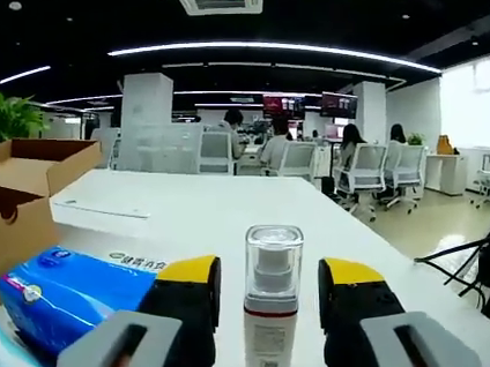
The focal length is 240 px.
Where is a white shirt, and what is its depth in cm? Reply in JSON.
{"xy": [273, 150], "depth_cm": 276.2}
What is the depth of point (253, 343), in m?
0.086
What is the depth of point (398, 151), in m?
2.766
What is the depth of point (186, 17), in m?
2.916
